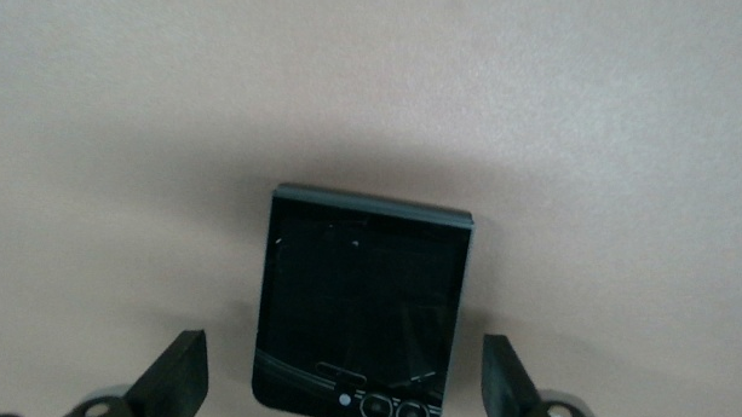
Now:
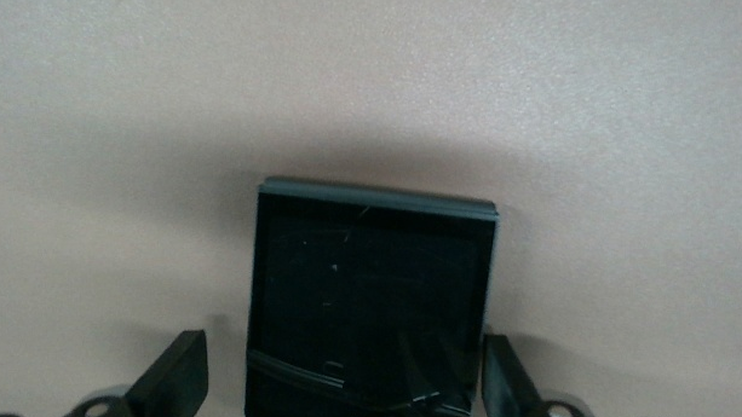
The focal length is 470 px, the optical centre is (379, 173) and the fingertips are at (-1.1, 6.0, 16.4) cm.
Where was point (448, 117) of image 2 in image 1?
[436, 139]
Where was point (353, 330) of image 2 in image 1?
[348, 317]
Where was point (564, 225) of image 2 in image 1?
[531, 235]
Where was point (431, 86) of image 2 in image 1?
[422, 111]
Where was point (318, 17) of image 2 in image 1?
[329, 49]
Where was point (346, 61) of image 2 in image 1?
[351, 86]
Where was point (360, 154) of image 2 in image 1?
[360, 166]
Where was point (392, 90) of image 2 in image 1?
[390, 113]
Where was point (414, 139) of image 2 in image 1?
[406, 156]
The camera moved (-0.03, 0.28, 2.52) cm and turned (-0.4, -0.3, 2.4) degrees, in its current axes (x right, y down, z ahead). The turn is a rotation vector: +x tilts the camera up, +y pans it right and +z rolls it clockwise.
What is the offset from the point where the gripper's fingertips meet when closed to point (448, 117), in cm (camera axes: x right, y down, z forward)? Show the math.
Match in image 1: (436, 139)
Lens distortion: small
Without the rotation = (436, 139) rotated by (0.4, 0.3, -2.4) degrees = (437, 133)
Shift in y = 133 - 117 = 16 px
Pixels from centre = 133 - 173 = -40 px
Depth = (focal length * move down - pixels from centre * move ahead) / shift = (470 * 0.28 - (-40) * 2.52) / 16 = (131.6 - (-100.8)) / 16 = 232.4 / 16 = 14.5 cm
Right of the camera = (x - centre x) * depth / focal length = (448 - 379) * 14.5 / 470 = 2.1 cm
Down from the camera = (y - centre y) * depth / focal length = (117 - 173) * 14.5 / 470 = -1.7 cm
From the fingertips = (right, down, depth) - fingertips = (2.1, -1.7, 14.5) - (-1.1, 6.0, 16.4) = (3.2, -7.7, -1.9) cm
Is that point where the fingertips would close? no
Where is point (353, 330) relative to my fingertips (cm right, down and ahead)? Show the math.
Match in image 1: (348, 317)
Lens distortion: small
Without the rotation = (348, 317) rotated by (0.4, 0.3, -2.4) degrees = (357, 314)
Shift in y = 314 - 330 = -16 px
Pixels from centre = 314 - 173 = 141 px
Depth = (focal length * move down - pixels from centre * move ahead) / shift = (470 * 0.28 - 141 * 2.52) / (-16) = (131.6 - 355.32) / (-16) = -223.72 / (-16) = 14.0 cm
Right of the camera = (x - centre x) * depth / focal length = (353 - 379) * 14.0 / 470 = -0.8 cm
Down from the camera = (y - centre y) * depth / focal length = (330 - 173) * 14.0 / 470 = 4.7 cm
From the fingertips = (right, down, depth) - fingertips = (-0.8, 4.7, 14.0) - (-1.1, 6.0, 16.4) = (0.3, -1.3, -2.4) cm
Is that point where the fingertips would close? maybe
